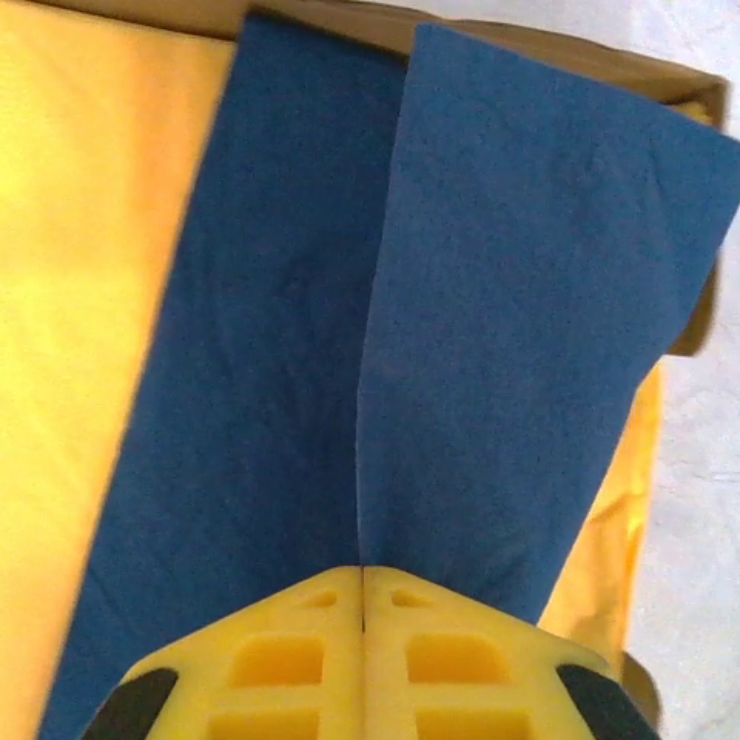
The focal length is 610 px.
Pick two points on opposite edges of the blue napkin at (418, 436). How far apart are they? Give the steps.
Actual span ~ 10.3 cm
Opposite edges: (150, 355), (595, 490)
Span in the image = sqrt((595 - 150)**2 + (490 - 355)**2) = 465 px
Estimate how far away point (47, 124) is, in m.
0.130
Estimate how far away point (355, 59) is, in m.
0.137
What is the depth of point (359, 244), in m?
0.145
